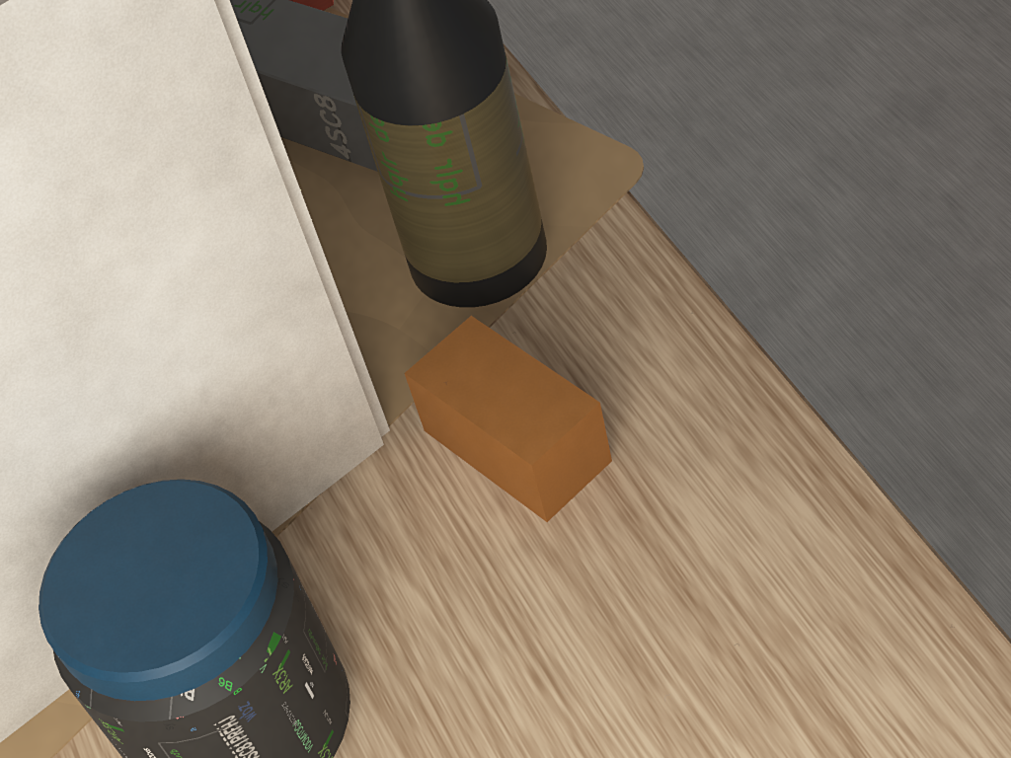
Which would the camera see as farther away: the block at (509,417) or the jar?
Probably the block.
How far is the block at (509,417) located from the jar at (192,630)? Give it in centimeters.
Best guess: 15.1 cm.
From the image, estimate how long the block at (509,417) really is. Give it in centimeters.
around 7.5 cm
